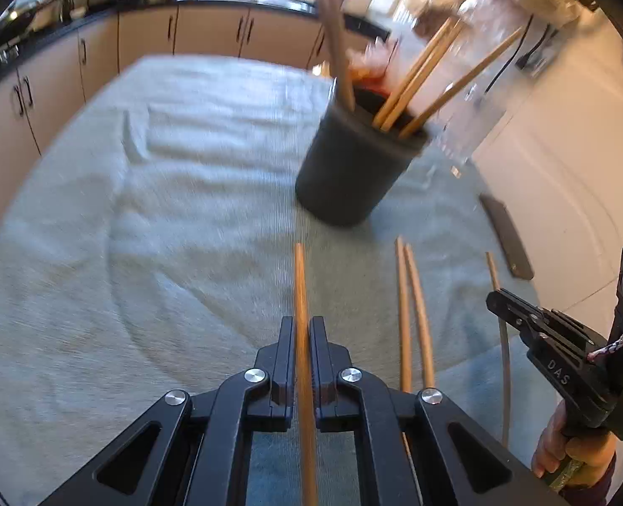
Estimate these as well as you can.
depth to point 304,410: 11 cm.
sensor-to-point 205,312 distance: 15 cm.
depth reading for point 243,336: 15 cm.
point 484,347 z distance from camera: 21 cm.
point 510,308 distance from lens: 16 cm.
